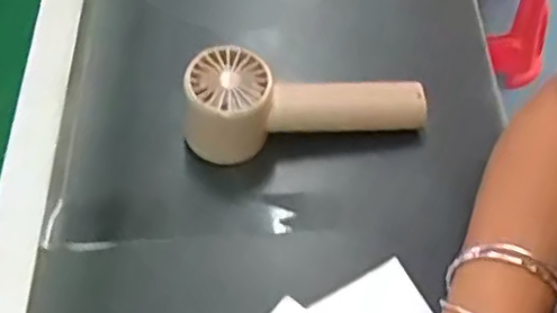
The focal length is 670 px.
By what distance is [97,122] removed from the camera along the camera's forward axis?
468mm

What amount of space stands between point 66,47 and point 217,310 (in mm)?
227

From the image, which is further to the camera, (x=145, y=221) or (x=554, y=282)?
(x=145, y=221)

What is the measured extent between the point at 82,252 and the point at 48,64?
0.154 meters

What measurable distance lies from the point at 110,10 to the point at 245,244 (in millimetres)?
222

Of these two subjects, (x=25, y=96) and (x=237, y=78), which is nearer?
(x=237, y=78)

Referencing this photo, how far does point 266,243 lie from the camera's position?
0.424 metres

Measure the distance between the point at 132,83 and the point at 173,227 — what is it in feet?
0.419

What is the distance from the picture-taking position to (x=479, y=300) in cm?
33.8

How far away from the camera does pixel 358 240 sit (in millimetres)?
429

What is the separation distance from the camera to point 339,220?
0.432 m

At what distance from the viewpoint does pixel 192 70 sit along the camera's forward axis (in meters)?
0.413

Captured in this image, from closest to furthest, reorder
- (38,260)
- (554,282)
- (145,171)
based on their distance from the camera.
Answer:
(554,282)
(38,260)
(145,171)

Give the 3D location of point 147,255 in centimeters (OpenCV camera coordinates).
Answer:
(-8.0, 6.0, 42.1)

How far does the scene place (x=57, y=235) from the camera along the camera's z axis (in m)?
0.419

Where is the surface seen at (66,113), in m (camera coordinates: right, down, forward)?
(-0.146, -0.030, 0.467)

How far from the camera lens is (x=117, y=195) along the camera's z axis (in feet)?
1.434

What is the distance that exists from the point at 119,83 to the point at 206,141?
0.097 meters

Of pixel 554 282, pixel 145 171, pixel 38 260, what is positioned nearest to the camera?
pixel 554 282

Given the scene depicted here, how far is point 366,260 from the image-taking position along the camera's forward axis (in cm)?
42.1

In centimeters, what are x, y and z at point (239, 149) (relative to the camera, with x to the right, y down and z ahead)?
(-2.6, -0.5, 44.0)

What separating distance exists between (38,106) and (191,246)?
154 millimetres
